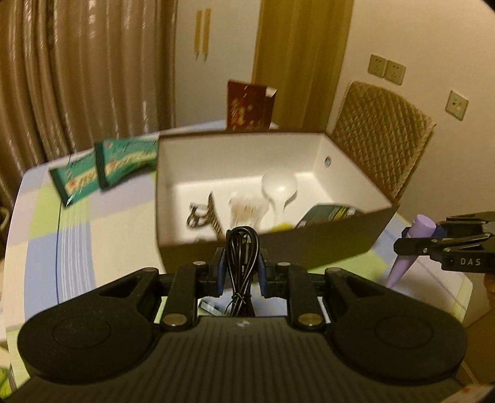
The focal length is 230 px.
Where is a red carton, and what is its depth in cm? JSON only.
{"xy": [249, 105], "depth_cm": 54.4}
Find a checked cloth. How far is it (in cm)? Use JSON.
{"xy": [77, 248], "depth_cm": 30.6}
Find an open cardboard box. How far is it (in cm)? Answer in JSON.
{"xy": [340, 245], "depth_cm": 30.7}
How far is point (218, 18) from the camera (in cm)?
71.6
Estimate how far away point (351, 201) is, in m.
0.410
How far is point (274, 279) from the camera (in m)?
0.098
